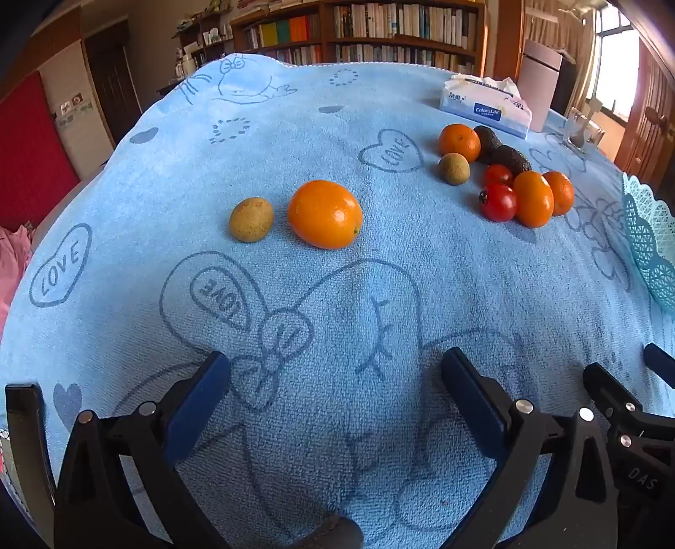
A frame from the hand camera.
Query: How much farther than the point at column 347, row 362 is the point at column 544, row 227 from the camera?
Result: 0.046 m
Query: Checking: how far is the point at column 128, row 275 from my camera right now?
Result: 0.133 m
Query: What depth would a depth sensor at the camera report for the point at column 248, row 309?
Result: 0.125 m
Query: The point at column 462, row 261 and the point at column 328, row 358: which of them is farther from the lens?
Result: the point at column 462, row 261
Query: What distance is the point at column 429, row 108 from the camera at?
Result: 0.273 m
